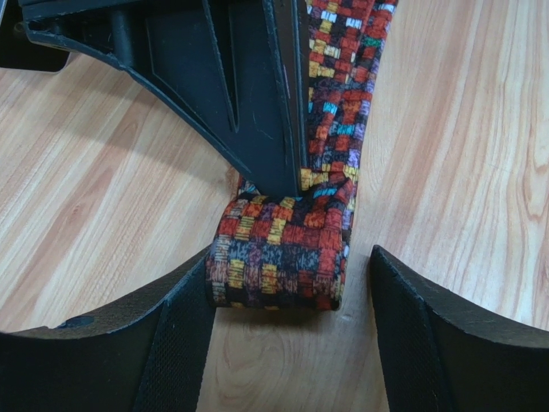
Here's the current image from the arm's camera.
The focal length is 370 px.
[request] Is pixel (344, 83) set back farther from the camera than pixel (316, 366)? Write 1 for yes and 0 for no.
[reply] 1
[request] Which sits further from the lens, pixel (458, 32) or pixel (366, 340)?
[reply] Pixel (458, 32)
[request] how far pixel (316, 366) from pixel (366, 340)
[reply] 0.022 metres
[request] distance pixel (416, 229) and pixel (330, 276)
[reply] 0.058 metres
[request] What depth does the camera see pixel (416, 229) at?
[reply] 0.154 metres
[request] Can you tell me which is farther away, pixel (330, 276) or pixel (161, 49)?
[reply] Pixel (161, 49)
